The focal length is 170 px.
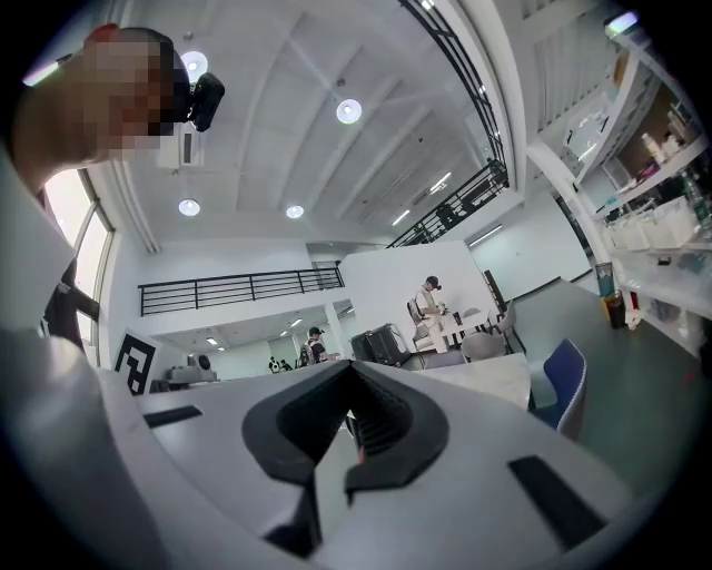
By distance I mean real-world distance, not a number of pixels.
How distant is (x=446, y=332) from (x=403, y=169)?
627.8 centimetres

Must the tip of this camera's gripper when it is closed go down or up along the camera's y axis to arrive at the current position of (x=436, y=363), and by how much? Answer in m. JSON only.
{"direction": "down", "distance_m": 0.595}

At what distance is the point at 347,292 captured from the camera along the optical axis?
19.246 ft

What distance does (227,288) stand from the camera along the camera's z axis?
13.149 ft

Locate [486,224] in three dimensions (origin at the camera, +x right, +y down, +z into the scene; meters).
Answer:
(3.408, -1.473, 3.589)

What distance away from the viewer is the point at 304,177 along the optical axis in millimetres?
4949

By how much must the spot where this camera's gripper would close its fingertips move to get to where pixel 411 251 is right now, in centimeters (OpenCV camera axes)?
(133.8, -77.0, 375.4)

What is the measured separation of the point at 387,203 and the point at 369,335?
237.07 inches

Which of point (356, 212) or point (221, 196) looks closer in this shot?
point (221, 196)

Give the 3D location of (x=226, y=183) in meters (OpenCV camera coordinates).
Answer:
(-3.790, -2.887, 3.818)

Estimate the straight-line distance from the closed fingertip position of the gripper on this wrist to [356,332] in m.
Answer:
8.19

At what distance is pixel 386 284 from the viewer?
4.49 meters

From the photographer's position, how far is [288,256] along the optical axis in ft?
18.05

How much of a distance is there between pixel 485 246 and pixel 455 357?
5221mm

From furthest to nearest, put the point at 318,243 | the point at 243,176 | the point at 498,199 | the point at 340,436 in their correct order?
1. the point at 318,243
2. the point at 243,176
3. the point at 498,199
4. the point at 340,436

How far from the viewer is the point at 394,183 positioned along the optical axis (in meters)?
6.21

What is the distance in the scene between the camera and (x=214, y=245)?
427.5 cm

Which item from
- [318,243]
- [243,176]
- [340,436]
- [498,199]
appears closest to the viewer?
[340,436]

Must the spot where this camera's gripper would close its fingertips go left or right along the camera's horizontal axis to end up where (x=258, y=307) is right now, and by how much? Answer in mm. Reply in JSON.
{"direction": "left", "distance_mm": 2586}

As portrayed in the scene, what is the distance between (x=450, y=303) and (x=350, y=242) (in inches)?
201.11

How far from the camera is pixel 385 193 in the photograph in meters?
6.70

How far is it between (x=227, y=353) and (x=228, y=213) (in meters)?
6.31

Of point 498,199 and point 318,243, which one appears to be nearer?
point 498,199

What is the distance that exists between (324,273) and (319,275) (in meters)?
0.28

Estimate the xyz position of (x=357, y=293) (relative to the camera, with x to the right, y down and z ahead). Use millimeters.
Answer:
(80, 396, 5423)

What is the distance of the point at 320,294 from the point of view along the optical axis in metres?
5.38

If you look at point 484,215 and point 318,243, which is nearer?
point 484,215
